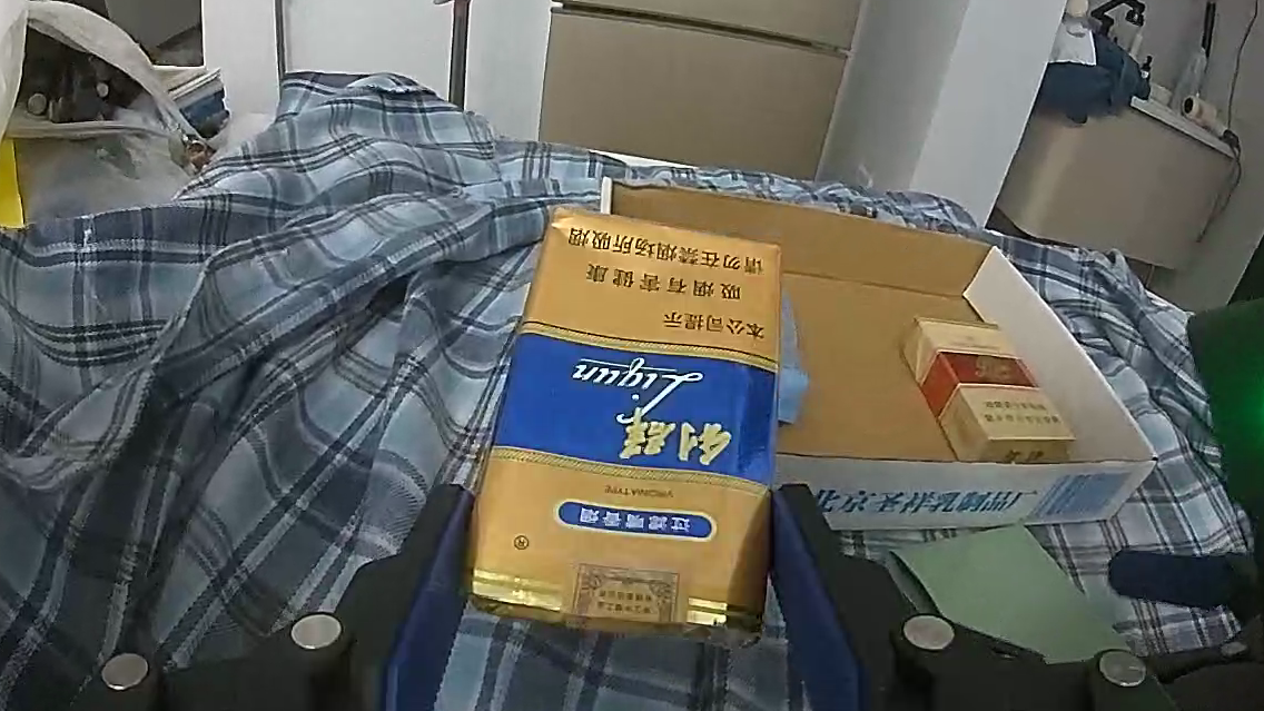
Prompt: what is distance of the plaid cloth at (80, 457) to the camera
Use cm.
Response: Somewhere near 14.1 centimetres.

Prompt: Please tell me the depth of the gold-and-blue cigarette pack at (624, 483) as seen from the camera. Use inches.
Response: It's 4.4 inches away.

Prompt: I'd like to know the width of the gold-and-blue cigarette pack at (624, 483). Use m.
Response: 0.049 metres or so.

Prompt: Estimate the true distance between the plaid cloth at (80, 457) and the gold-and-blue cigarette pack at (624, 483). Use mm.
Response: 152 millimetres

